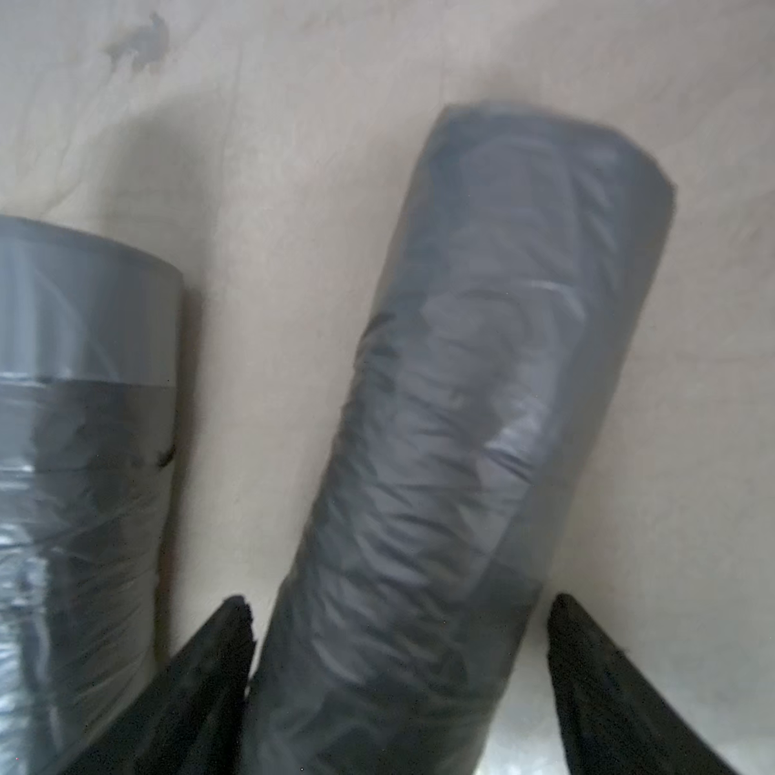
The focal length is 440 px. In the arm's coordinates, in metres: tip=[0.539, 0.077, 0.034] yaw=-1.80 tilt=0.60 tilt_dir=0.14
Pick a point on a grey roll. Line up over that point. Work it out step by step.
Grey roll: at (56, 332)
Spot straight below the gripper: (402, 632)
Error right in the image ≈ -0.066 m
Error up in the image ≈ 0.060 m
Image right, in the arm's axes = (cos(yaw), sin(yaw)) = (cos(-1.80), sin(-1.80)) = (-0.227, -0.974)
Image up, in the arm's axes = (-sin(yaw), cos(yaw)) = (0.974, -0.227)
Move = error right * image right + error up * image up = -0.066 * (-0.227, -0.974) + 0.060 * (0.974, -0.227) = (0.073, 0.051) m
New position = tip + move = (0.539, 0.077) + (0.073, 0.051) = (0.612, 0.128) m
Distance to move = sqrt(0.073^2 + 0.051^2) = 0.089 m
Lined up before moving (within 0.02 m)? 0.089 >= 0.02, so no
